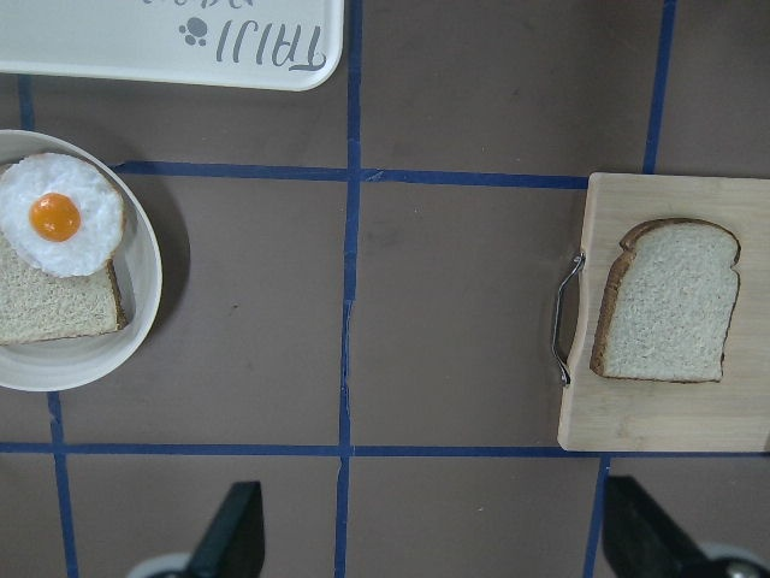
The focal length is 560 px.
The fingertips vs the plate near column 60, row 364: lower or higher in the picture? lower
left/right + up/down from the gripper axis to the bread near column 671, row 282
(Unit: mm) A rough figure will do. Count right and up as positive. [+213, +31]
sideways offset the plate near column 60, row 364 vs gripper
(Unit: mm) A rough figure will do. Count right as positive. -273
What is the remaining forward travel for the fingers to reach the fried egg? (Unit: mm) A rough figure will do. 252
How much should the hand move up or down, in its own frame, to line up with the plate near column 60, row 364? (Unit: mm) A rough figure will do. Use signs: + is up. -34
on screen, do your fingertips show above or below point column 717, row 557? above
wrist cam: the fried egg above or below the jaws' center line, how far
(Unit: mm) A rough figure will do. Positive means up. +87
